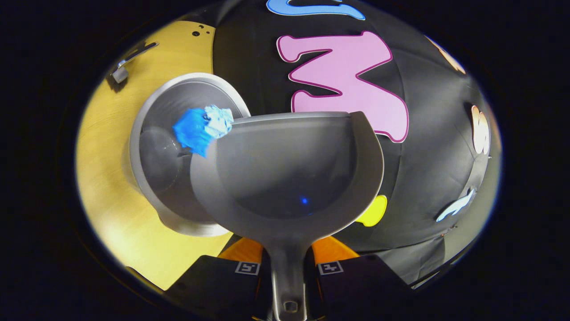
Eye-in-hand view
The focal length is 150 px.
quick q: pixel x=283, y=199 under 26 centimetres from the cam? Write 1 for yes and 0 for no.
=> 1
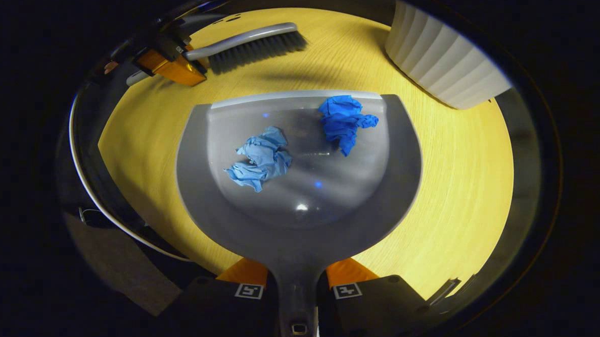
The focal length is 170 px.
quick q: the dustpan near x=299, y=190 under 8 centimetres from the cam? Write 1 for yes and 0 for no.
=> 0
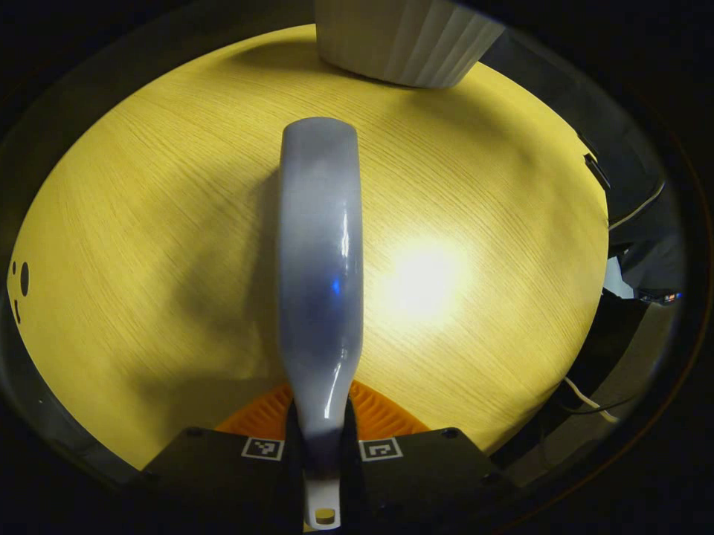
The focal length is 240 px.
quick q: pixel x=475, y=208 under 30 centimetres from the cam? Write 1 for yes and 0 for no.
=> 1
